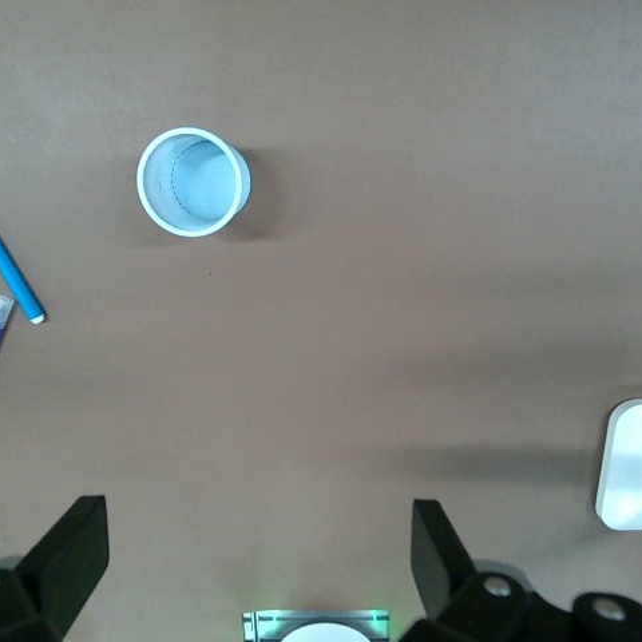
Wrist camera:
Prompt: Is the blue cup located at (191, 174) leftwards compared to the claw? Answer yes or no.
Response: Yes

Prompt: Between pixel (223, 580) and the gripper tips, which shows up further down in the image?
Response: Pixel (223, 580)

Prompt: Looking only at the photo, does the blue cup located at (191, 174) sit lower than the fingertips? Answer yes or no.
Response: No

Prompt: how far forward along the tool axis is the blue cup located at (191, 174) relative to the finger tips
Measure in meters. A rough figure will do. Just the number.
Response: 0.38

